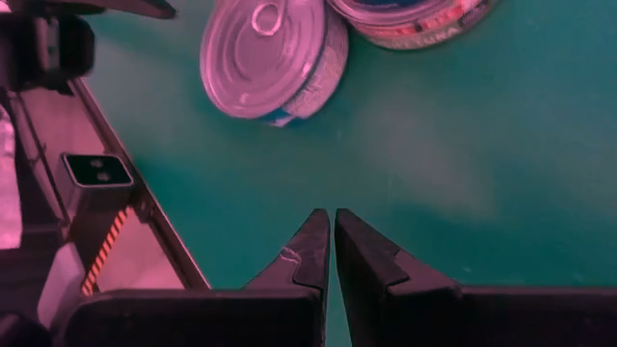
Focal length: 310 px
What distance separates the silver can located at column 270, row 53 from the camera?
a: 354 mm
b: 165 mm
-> b
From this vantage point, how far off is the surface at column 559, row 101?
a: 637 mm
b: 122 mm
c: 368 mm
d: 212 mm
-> b
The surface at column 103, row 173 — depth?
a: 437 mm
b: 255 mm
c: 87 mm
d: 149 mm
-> b
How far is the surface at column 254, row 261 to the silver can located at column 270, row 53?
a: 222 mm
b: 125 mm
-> b
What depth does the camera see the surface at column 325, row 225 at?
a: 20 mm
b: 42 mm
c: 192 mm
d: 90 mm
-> d
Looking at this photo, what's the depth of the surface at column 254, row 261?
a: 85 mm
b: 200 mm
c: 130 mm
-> b
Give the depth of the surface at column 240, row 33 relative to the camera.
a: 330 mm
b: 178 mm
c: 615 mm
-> b
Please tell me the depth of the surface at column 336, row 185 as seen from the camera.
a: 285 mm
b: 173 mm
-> b
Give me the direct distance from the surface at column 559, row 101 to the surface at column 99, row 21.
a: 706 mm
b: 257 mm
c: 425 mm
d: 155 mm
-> c
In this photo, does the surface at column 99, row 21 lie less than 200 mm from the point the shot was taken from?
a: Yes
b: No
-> b
